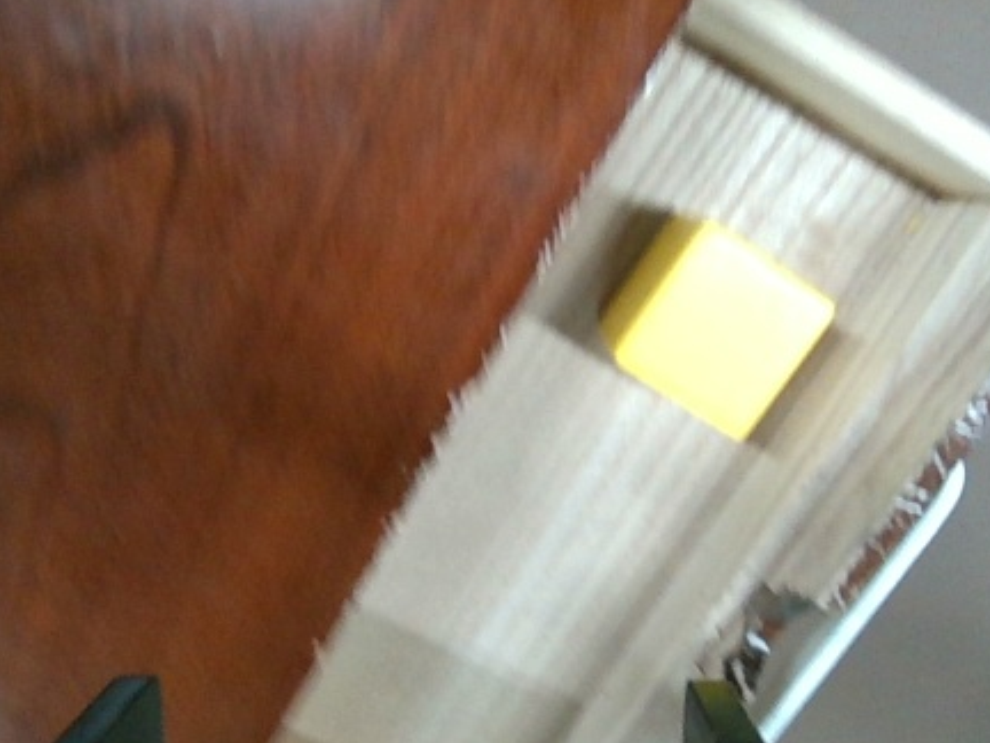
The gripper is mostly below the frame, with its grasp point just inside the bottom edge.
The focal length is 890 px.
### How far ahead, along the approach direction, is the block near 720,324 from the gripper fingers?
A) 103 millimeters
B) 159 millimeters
A) 103 millimeters

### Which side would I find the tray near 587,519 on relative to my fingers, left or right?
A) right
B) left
A) right

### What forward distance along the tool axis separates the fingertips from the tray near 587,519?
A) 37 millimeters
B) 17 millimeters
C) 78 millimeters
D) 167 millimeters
D) 167 millimeters

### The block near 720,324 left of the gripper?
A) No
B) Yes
A) No

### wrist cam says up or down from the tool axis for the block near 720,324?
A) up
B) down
A) up

